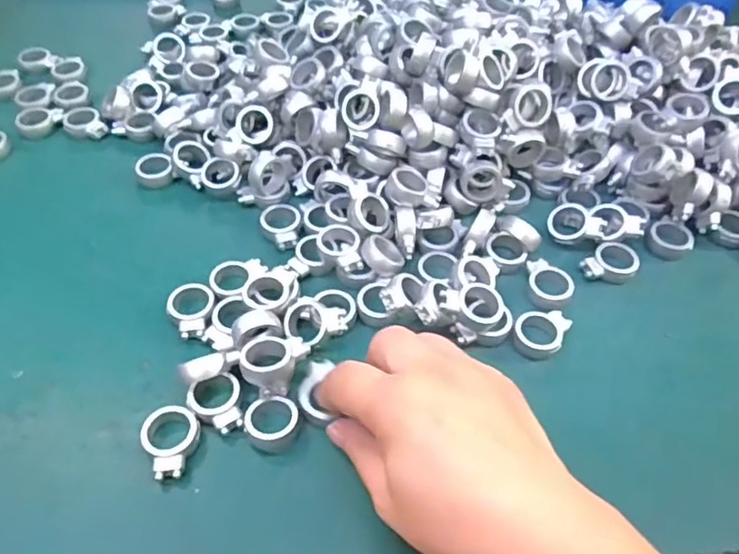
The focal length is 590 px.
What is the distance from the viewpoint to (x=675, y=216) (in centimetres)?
37.6

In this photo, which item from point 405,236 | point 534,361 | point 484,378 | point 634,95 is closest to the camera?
point 484,378

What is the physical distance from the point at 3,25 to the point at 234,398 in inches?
17.57

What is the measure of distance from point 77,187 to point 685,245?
1.294 feet

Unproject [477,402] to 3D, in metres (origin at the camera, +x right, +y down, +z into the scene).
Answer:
(0.042, 0.049, 0.229)

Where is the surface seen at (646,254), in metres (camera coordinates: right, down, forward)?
(0.172, -0.014, 0.370)

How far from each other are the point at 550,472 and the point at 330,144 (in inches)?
9.54

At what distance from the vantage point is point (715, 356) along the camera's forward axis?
12.60 inches

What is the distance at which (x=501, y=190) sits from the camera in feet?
1.252

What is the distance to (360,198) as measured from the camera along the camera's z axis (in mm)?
353

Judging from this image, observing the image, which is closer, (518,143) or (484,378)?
(484,378)

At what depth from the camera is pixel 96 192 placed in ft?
1.295

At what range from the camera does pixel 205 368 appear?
28.9 centimetres

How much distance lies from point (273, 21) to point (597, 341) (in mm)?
398

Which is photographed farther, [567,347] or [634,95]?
[634,95]

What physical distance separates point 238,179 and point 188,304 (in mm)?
98

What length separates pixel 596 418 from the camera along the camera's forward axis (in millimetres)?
299

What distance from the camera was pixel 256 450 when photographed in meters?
0.283

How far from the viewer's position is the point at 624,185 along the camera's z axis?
39.9cm

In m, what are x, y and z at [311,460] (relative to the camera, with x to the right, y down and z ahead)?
(-0.028, 0.087, 0.282)

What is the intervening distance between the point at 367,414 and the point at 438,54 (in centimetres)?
25.2

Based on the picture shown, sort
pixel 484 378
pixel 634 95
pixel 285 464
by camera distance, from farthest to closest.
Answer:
pixel 634 95, pixel 285 464, pixel 484 378

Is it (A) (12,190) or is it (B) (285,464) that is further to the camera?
(A) (12,190)
